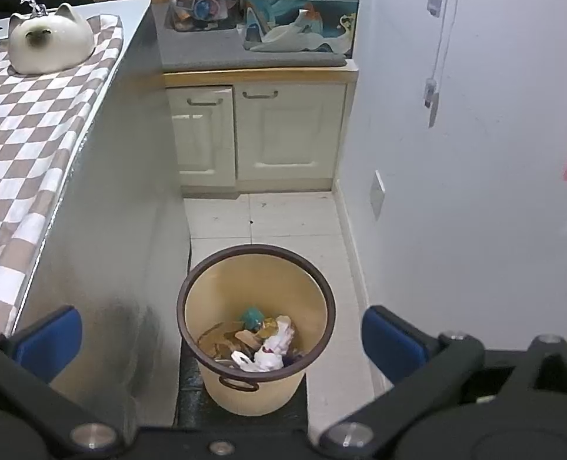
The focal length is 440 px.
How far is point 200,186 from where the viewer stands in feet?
4.92

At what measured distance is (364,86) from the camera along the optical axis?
116.2 cm

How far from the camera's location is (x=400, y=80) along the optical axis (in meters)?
0.90

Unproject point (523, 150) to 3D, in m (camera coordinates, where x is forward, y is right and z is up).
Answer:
(0.499, 0.314, 0.096)

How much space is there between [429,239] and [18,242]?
698 millimetres

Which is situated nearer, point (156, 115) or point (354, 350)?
point (156, 115)

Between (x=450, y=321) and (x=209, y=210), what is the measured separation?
989mm

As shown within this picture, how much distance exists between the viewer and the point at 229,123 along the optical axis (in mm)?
1325

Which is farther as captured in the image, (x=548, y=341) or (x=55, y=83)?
(x=55, y=83)

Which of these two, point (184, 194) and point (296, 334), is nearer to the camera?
point (296, 334)

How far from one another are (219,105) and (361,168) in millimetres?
462

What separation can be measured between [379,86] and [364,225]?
0.40m

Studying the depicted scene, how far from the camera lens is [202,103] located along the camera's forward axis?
1.25 m

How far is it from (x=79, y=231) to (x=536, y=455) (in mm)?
562

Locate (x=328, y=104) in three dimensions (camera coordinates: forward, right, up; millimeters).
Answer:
(1319, 145, 387)

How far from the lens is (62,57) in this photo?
0.68 m

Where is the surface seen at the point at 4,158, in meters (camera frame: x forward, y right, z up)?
(0.516, -0.387, 0.097)

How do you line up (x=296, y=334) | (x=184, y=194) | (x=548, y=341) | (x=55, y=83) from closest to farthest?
(x=548, y=341) → (x=55, y=83) → (x=296, y=334) → (x=184, y=194)

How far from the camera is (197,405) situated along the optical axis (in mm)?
815

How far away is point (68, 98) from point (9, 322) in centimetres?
42.3

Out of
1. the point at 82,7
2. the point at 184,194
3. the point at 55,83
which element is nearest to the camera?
the point at 55,83

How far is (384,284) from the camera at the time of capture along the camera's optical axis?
108.4 cm

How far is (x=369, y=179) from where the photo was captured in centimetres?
117.6
